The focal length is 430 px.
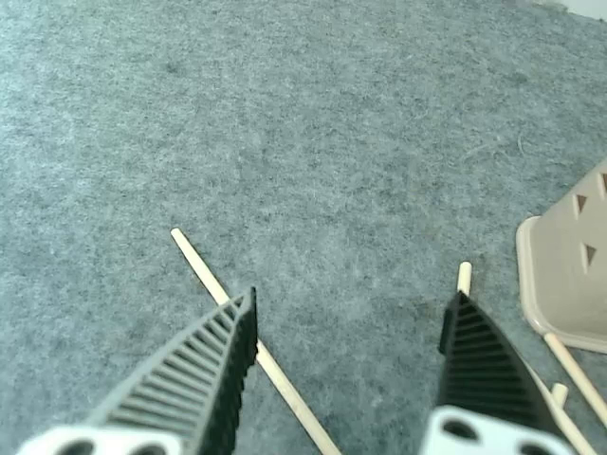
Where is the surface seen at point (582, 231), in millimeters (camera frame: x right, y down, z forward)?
(120, 1, 183)

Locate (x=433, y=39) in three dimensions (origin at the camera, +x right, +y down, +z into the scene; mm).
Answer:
(95, -137, 310)

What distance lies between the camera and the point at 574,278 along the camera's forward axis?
183mm

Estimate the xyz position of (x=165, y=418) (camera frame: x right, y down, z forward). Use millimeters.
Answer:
(-26, 35, 80)

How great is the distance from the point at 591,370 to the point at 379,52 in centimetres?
22.6

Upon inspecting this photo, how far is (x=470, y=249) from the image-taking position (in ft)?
0.73

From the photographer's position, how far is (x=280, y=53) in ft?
0.94

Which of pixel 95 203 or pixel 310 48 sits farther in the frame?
pixel 310 48

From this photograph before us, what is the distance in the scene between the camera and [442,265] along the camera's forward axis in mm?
217

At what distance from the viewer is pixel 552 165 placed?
26.0 centimetres

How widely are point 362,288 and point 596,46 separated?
285 millimetres

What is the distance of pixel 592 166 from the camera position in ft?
0.86

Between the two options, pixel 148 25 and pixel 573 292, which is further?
pixel 148 25

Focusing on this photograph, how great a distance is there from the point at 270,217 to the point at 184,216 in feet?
0.14

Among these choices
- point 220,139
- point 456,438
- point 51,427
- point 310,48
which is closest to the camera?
point 456,438

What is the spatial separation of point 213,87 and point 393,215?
13.5 cm

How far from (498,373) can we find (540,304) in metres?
0.13

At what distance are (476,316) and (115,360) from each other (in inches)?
5.66

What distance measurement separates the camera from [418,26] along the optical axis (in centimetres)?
31.7

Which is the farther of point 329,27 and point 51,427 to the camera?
point 329,27

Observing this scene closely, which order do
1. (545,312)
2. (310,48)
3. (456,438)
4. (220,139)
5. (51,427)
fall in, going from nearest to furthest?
(456,438), (51,427), (545,312), (220,139), (310,48)

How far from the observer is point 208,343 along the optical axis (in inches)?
4.00

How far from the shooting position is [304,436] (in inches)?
6.79
